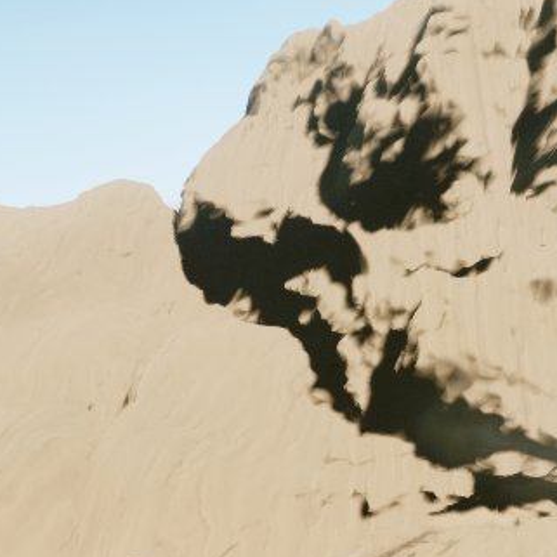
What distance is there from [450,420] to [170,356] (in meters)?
21.9

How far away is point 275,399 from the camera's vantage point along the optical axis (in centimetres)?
4595

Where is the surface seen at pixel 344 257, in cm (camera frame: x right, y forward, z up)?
(561, 4663, 198)

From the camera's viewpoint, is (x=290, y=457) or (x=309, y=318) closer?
(x=290, y=457)

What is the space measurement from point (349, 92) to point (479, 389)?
2728 cm

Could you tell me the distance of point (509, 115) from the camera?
40.3m

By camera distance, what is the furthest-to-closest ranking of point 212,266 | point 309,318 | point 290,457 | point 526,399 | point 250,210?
point 212,266
point 250,210
point 309,318
point 290,457
point 526,399

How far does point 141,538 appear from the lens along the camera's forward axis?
35.7 m

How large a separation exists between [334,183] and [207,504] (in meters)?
27.3

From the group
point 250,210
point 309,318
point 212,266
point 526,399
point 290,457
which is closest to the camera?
point 526,399

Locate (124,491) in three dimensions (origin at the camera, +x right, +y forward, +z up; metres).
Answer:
(-9.73, 37.35, -13.27)

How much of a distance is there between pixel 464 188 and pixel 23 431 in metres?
34.8

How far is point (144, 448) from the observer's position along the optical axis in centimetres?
3912

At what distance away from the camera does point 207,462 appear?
39.1 meters

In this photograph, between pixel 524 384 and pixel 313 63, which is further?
pixel 313 63

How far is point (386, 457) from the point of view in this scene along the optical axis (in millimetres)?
42795

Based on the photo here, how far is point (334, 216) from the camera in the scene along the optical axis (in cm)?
4619

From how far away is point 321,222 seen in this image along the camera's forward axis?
46.8 m

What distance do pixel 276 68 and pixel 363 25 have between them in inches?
457

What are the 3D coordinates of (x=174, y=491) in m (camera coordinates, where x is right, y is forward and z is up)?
(-6.50, 37.06, -13.20)

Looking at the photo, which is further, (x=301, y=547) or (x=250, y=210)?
(x=250, y=210)

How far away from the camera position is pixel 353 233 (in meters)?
44.7

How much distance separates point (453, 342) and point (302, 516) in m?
16.1
